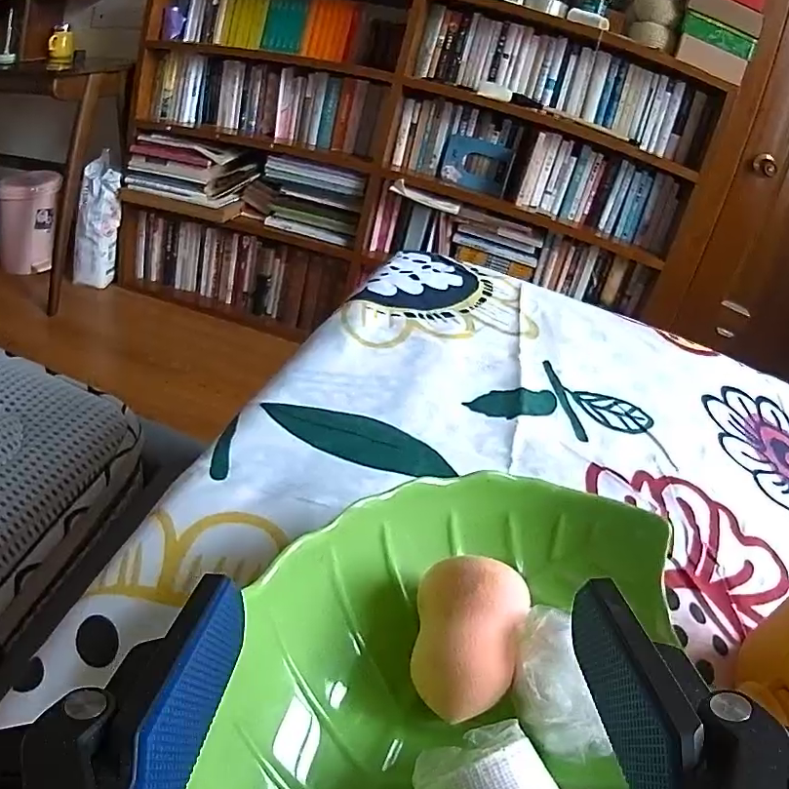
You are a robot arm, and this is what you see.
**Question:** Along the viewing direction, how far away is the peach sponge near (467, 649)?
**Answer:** approx. 0.175 m

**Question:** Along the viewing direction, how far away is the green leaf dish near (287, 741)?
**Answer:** approx. 0.158 m

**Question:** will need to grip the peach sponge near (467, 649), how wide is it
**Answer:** approx. 0.032 m

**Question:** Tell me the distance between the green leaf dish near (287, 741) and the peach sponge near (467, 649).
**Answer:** approx. 0.062 m

